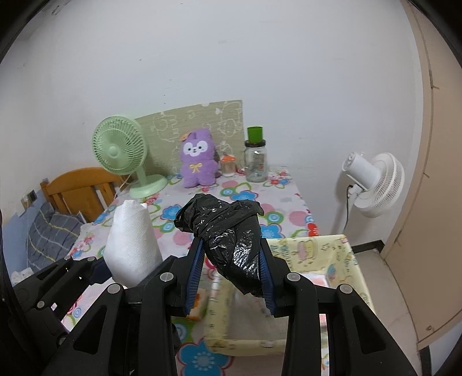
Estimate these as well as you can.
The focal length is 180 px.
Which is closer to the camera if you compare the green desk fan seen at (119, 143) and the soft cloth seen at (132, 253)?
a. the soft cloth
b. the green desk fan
a
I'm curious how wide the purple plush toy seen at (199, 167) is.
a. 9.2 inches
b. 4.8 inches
b
